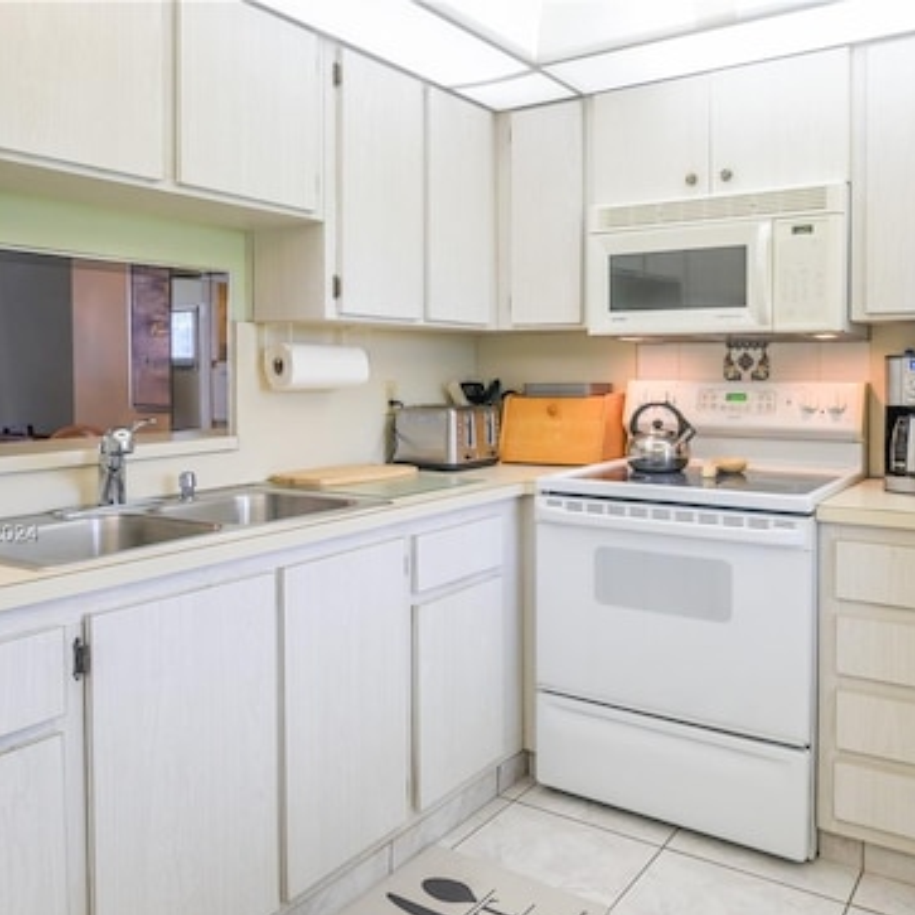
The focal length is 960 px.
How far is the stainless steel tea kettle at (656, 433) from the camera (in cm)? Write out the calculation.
Endpoints: (661, 400), (661, 475)
Physical span ≈ 22.9 cm
Apparent span = 475 − 400 = 75 px
Distance = focal length × physical span ÷ apparent span = 960 × 22.9 ÷ 75 = 293.1 cm
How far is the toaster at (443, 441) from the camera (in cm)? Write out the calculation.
Endpoints: (390, 437), (498, 437)
Physical span ≈ 35.3 cm
Apparent span = 498 − 390 = 108 px
Distance = focal length × physical span ÷ apparent span = 960 × 35.3 ÷ 108 = 313.8 cm
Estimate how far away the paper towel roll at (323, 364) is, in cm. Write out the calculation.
Endpoints: (263, 366), (370, 366)
Physical span ≈ 30.1 cm
Apparent span = 370 − 263 = 107 px
Distance = focal length × physical span ÷ apparent span = 960 × 30.1 ÷ 107 = 270.1 cm
